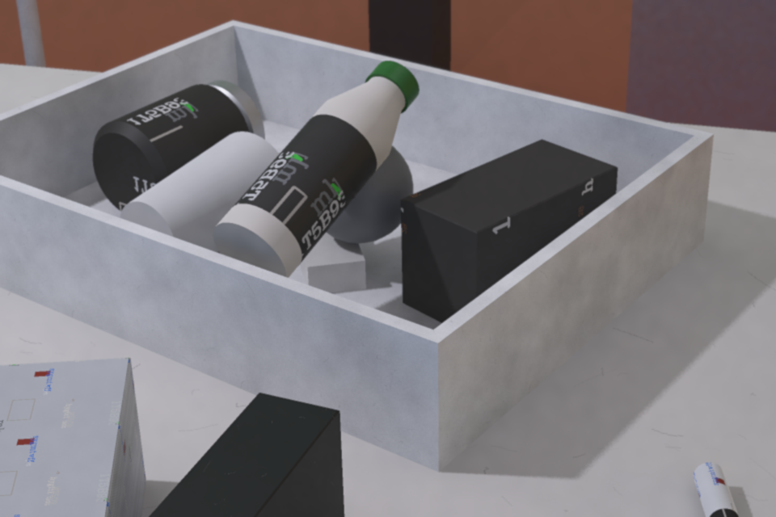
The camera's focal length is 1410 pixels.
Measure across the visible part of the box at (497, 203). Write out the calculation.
Real span ~ 13.1 cm
Edge pixels: (402, 275), (570, 150)
Span in the image = sqrt((570 - 402)**2 + (275 - 150)**2) = 209 px
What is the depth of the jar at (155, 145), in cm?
95.6
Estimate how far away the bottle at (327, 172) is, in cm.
77.2
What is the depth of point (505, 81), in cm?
344.1
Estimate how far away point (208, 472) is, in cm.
58.4
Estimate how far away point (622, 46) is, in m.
3.65
